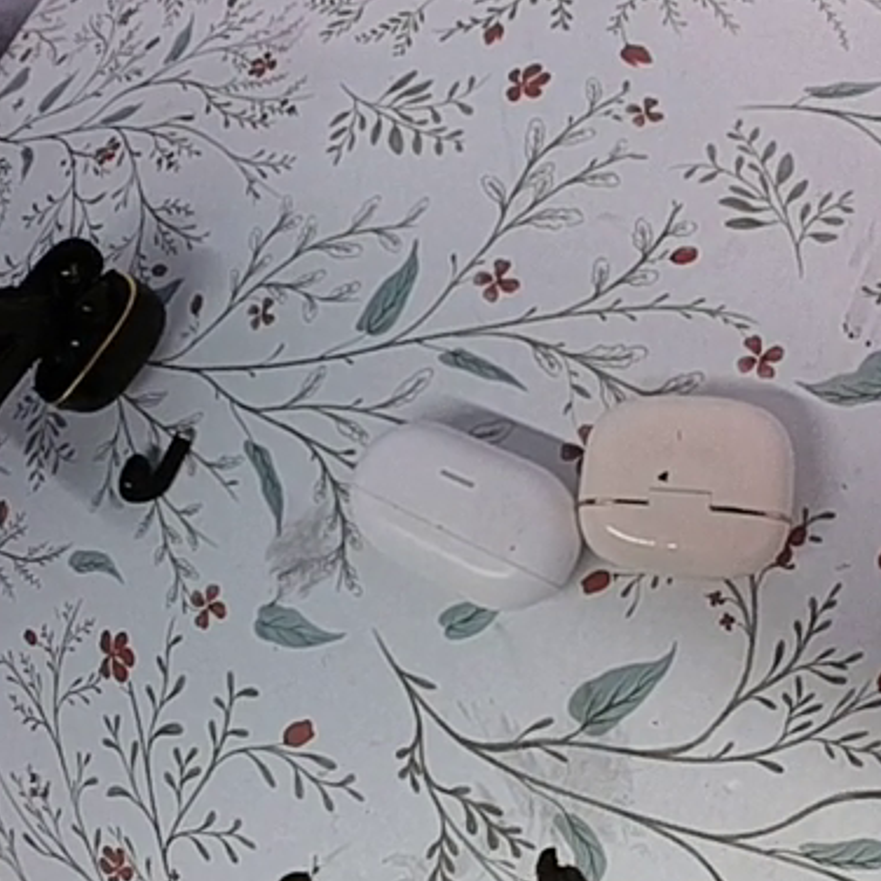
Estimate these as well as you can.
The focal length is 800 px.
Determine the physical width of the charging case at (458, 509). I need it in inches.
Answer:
It measures about 1.5 in.
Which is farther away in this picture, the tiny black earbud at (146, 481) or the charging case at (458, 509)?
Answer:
The tiny black earbud lies farther out.
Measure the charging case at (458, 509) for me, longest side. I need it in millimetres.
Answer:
Somewhere around 65 mm.
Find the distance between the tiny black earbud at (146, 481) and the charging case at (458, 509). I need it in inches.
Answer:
Approximately 5.0 in.
